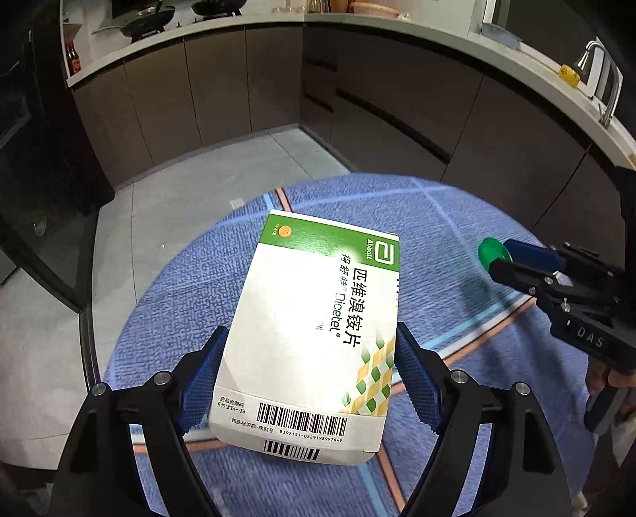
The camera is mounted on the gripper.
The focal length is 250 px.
[request] Of the medicine box located at (318, 318) and the surface at (186, 87), which is a longer way from the camera?
[reply] the surface at (186, 87)
[request] Estimate the camera's range to the surface at (210, 231). A rough figure will do.
[reply] ~198 mm
[request] which of the surface at (489, 409) and the surface at (341, 156) does the camera see from farther away
[reply] the surface at (341, 156)
[request] Judge whether the surface at (270, 97) lies more than 640 mm away from the camera. Reply YES or NO.
[reply] YES
[request] Is the surface at (285, 177) further back in the scene than the surface at (412, 193)? Reply YES or NO.
[reply] YES
[request] What's the 3D distance the medicine box located at (318, 318) to the surface at (489, 409)? A rough figure will do.
[reply] ~78 mm
